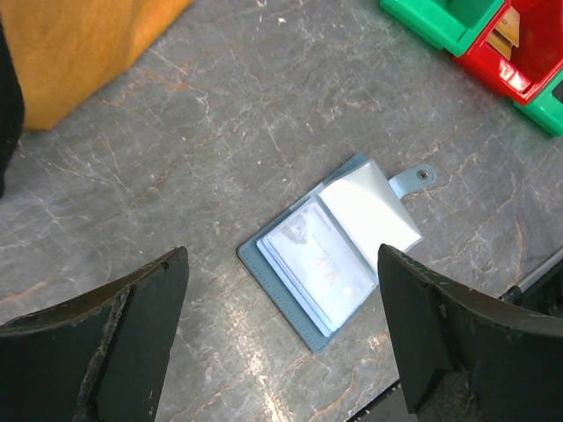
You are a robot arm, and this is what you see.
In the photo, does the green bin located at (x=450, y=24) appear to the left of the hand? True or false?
false
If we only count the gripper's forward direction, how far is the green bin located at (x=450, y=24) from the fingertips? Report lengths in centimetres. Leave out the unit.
33.4
